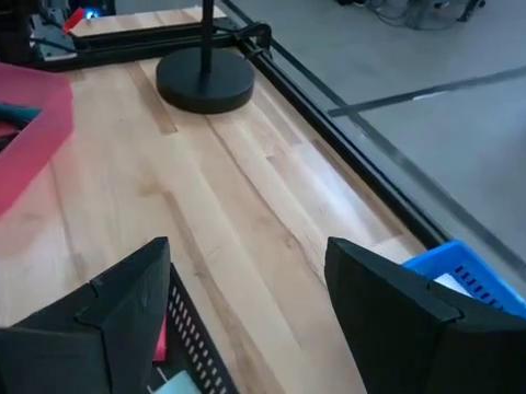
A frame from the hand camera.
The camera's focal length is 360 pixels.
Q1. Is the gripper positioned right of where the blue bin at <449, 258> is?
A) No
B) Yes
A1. A

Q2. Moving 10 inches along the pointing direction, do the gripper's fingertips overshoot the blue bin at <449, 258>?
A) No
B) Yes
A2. B

